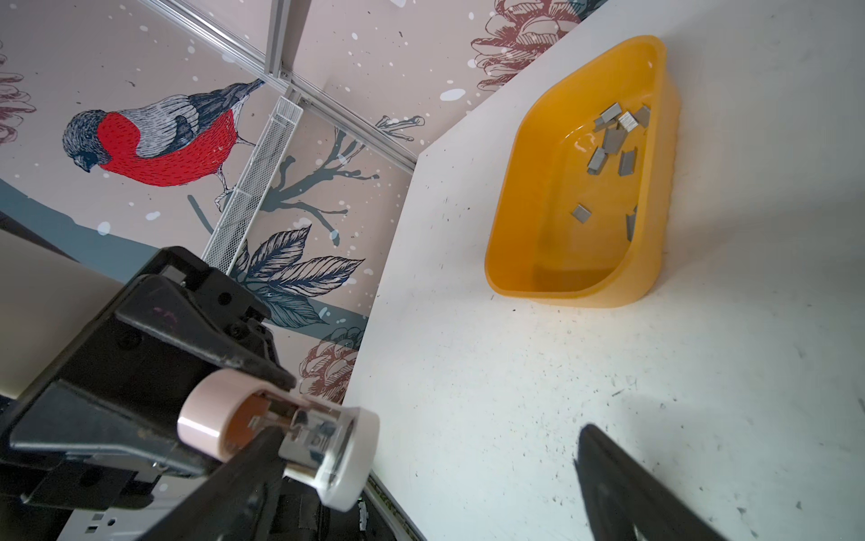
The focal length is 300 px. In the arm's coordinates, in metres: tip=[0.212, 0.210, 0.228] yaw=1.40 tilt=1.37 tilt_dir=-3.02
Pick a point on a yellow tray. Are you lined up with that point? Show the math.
Yellow tray: pixel (557, 260)
Spot straight below the gripper: (713, 498)
Error right in the image ≈ -0.033 m
Error up in the image ≈ 0.209 m
Image right, in the arm's axes = (cos(yaw), sin(yaw)) = (cos(1.40), sin(1.40)) = (0.170, 0.985)
Image up, in the arm's axes = (-sin(yaw), cos(yaw)) = (-0.985, 0.170)
Move = error right × image right + error up × image up = -0.033 × (0.170, 0.985) + 0.209 × (-0.985, 0.170) = (-0.211, 0.003) m
Target = tip + move = (0.212, 0.210) + (-0.211, 0.003) = (0.001, 0.213) m
Length of the move = √((-0.211)² + 0.003²) = 0.211 m
Lined up (within 0.02 m)? 0.211 ≥ 0.02, so no
